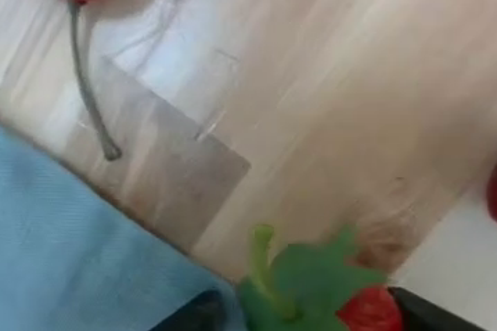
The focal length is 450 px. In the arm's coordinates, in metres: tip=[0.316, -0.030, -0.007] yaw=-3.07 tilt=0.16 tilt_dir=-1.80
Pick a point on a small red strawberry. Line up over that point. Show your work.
Small red strawberry: at (324, 317)
Spot straight below the gripper: (300, 309)
Offset right in the image ≈ 0.002 m
Offset up in the image ≈ 0.005 m
Image right, in the arm's axes = (cos(yaw), sin(yaw)) = (cos(-3.07), sin(-3.07)) = (-0.997, -0.072)
Image up, in the arm's axes = (-sin(yaw), cos(yaw)) = (0.072, -0.997)
Move = offset right × image right + offset up × image up = 0.002 × (-0.997, -0.072) + 0.005 × (0.072, -0.997) = (-0.002, -0.005) m
New position = tip + move = (0.316, -0.030) + (-0.002, -0.005) = (0.314, -0.035) m
Distance to move = √((-0.002)² + (-0.005)²) = 0.005 m
Already lined up (within 0.02 m)? 0.005 < 0.02, so yes
